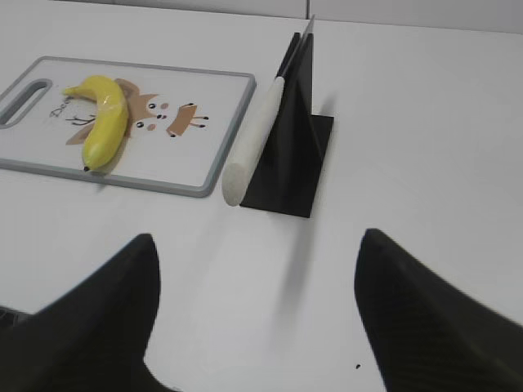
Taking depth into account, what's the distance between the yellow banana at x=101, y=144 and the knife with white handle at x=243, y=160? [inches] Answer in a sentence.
Measured in 3D, the distance from the yellow banana at x=101, y=144 to the knife with white handle at x=243, y=160 is 10.0 in.
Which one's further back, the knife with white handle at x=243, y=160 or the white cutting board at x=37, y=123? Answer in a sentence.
In terms of distance to the camera, between the knife with white handle at x=243, y=160 and the white cutting board at x=37, y=123 the larger belongs to the white cutting board.
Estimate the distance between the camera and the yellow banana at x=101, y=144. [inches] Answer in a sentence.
Seen from the camera, the yellow banana at x=101, y=144 lies at a depth of 18.1 in.
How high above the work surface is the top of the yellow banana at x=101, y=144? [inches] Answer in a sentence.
The top of the yellow banana at x=101, y=144 is 1.4 in above the work surface.
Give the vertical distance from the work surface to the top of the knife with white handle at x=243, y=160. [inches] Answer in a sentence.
The top of the knife with white handle at x=243, y=160 is 5.8 in above the work surface.
